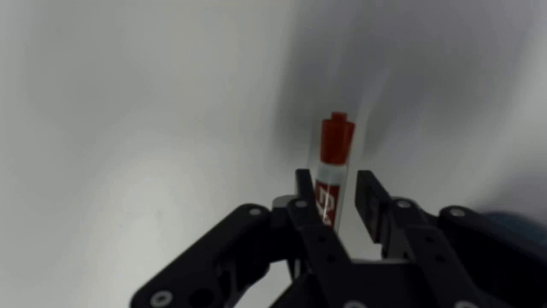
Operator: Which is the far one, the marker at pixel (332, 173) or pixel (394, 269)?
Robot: The marker at pixel (332, 173)
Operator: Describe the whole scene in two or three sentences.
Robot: A red-capped marker with a white and red body lies on a smooth, pale grey surface. Black gripper fingers reach in from the bottom of the view, on either side of the marker's lower part. Soft shadows fall across the surface, and a dark bluish shape is partly visible at the right edge.
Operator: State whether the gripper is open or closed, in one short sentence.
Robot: The gripper is open.
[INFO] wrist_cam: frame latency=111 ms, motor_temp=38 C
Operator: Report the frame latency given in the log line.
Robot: 111 ms
